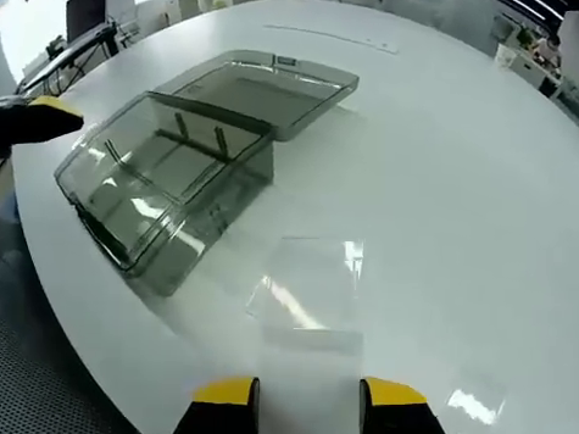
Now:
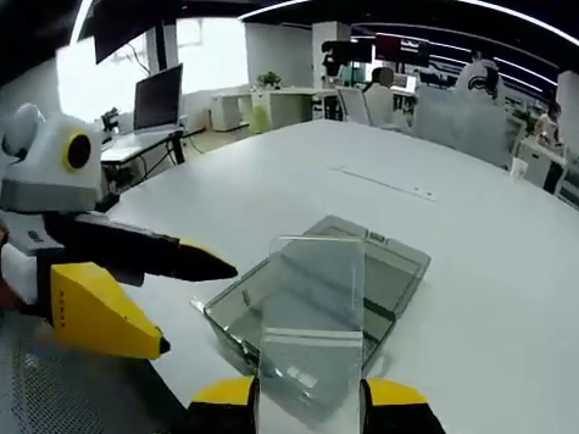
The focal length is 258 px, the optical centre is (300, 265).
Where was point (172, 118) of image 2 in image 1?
[102, 19]
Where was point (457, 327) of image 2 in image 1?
[402, 169]
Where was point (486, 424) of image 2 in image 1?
[448, 333]
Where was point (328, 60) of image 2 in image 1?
out of view
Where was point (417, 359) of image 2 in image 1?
[327, 204]
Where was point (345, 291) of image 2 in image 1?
moved
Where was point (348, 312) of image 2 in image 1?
moved
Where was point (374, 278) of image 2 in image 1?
[278, 105]
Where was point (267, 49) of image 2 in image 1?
out of view
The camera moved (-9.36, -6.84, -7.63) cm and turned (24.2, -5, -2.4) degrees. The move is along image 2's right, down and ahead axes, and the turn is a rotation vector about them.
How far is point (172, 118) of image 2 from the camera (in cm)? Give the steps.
Match in image 1: (102, 19)
Lens distortion: too large to triangulate
Estimated depth ≈ 69.3 cm
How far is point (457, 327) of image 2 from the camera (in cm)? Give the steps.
Match in image 1: (402, 169)
Lens distortion: too large to triangulate
Estimated depth ≈ 27.0 cm
